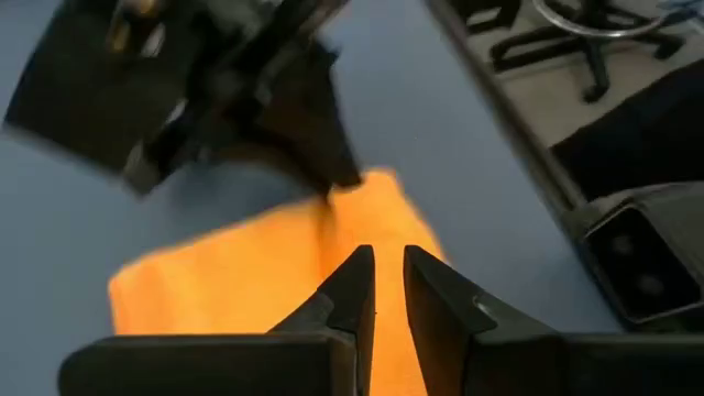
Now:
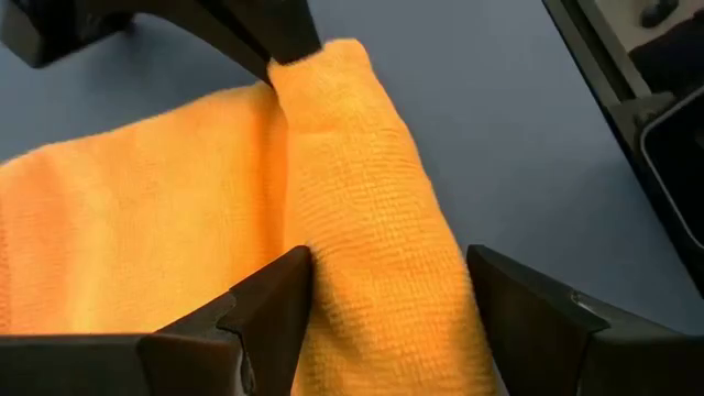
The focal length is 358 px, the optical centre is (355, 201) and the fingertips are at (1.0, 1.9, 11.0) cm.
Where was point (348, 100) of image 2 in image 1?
[385, 211]
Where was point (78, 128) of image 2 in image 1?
[166, 234]
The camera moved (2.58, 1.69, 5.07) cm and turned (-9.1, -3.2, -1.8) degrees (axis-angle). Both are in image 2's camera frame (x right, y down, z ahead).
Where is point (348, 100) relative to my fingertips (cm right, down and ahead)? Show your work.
Match in image 1: (385, 211)
Lens distortion: small
With the camera's turn undone = (385, 211) rotated by (9.1, 3.2, 1.8) degrees = (406, 155)
Parallax in x = 406 - 348 = 58 px
Pixels from centre = 406 - 355 = 51 px
Depth = (focal length * move right - pixels from centre * move ahead) / parallax = (358 * 2.58 - 51 * 5.07) / 58 = (923.64 - 258.57) / 58 = 665.07 / 58 = 11.5 cm
Right of the camera = (x - centre x) * depth / focal length = (348 - 355) * 11.5 / 358 = -0.2 cm
Down from the camera = (y - centre y) * depth / focal length = (100 - 201) * 11.5 / 358 = -3.2 cm
Offset = (right, down, depth) - fingertips = (-0.2, -3.2, 11.5) - (1.0, 1.9, 11.0) = (-1.2, -5.1, 0.5) cm
If I closed now, would that point be between the fingertips? no
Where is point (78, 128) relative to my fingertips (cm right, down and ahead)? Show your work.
Match in image 1: (166, 234)
Lens distortion: small
With the camera's turn undone = (166, 234) rotated by (9.1, 3.2, 1.8) degrees = (191, 171)
Parallax in x = 191 - 78 = 113 px
Pixels from centre = 191 - 355 = -164 px
Depth = (focal length * move right - pixels from centre * move ahead) / parallax = (358 * 2.58 - (-164) * 5.07) / 113 = (923.64 - (-831.48)) / 113 = 1755.12 / 113 = 15.5 cm
Right of the camera ~ -12.1 cm
Down from the camera ~ -3.3 cm
Offset = (right, down, depth) - fingertips = (-12.1, -3.3, 15.5) - (1.0, 1.9, 11.0) = (-13.1, -5.2, 4.5) cm
If I closed now, would that point be between the fingertips? no
